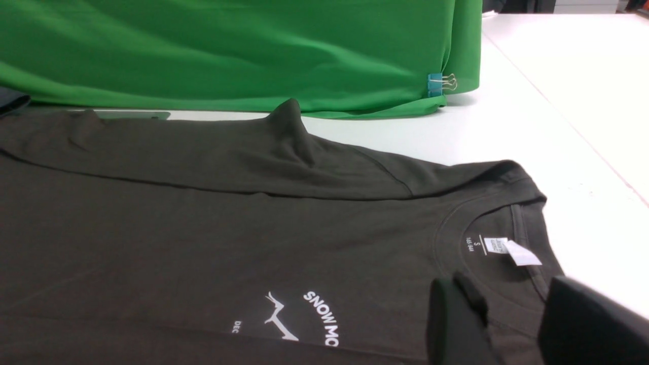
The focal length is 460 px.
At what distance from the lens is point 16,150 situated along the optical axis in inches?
22.32

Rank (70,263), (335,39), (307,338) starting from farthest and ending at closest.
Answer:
(335,39), (70,263), (307,338)

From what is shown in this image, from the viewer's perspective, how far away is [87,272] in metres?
0.380

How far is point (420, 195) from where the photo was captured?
0.463 m

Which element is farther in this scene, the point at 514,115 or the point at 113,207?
the point at 514,115

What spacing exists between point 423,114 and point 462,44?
10.8 cm

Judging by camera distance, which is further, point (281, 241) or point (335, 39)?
point (335, 39)

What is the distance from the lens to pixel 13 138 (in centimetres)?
59.8

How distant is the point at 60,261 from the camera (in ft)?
1.287

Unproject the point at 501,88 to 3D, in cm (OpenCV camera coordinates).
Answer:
(27.0, -16.6, 74.5)

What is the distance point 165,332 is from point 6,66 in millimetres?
578

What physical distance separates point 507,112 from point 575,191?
216mm

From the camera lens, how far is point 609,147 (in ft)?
1.822

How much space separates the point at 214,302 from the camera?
0.347 meters

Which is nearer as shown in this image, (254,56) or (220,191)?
(220,191)

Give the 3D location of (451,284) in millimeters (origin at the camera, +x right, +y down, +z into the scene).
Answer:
(27, 21, 105)

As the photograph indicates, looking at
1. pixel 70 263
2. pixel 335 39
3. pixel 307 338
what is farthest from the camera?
pixel 335 39

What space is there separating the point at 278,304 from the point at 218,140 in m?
0.306

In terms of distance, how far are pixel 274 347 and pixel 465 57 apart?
501 millimetres

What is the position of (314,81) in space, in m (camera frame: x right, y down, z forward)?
(-0.028, -0.157, 0.658)

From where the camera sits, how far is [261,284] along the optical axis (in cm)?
36.2

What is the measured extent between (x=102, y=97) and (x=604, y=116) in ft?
2.360

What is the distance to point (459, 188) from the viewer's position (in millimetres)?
465
